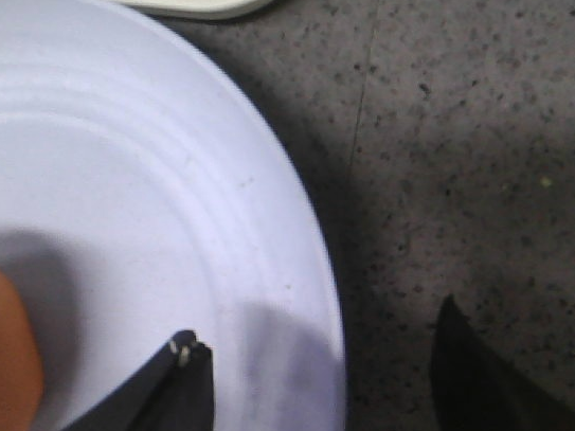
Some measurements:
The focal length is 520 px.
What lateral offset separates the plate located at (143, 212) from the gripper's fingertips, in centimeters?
The off-center distance of the plate located at (143, 212) from the gripper centerline is 5.4 cm to the left.
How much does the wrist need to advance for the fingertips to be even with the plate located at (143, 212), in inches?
Along the tool axis, the plate located at (143, 212) sits beyond the tool tip by 2.1 in.
